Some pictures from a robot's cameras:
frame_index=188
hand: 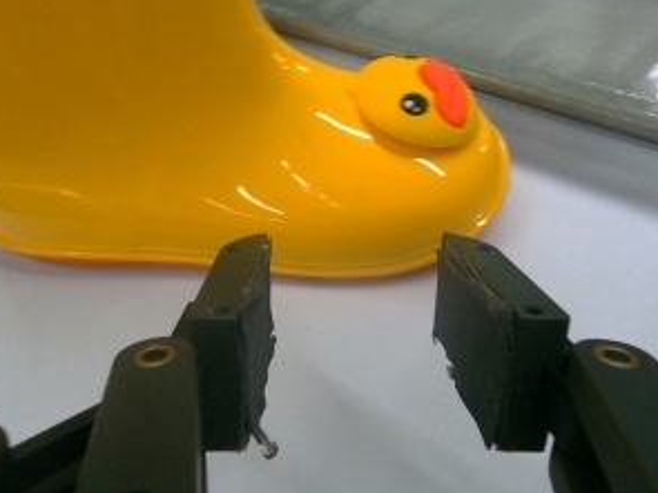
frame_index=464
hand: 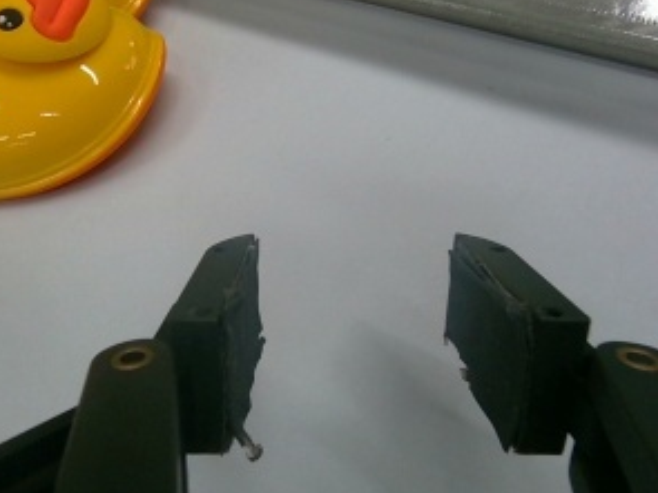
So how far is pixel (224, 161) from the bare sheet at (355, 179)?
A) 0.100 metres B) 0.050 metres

B

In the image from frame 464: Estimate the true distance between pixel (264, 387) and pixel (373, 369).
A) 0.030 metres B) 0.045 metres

A

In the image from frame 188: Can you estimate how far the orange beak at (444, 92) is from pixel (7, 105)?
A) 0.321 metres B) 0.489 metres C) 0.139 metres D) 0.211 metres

C

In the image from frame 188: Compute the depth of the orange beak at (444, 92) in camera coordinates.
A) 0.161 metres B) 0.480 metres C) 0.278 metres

A

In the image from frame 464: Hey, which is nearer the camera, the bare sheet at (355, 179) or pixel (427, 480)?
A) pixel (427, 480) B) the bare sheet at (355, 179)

A

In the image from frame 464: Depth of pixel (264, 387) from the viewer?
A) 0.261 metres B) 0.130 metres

B

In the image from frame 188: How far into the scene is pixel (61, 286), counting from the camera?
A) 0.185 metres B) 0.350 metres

A

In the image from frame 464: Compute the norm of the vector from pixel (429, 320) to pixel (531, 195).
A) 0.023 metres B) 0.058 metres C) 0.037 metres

B

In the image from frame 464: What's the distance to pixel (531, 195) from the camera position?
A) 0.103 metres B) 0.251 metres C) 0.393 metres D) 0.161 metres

D

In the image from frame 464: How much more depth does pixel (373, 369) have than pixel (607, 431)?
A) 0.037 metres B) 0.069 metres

B

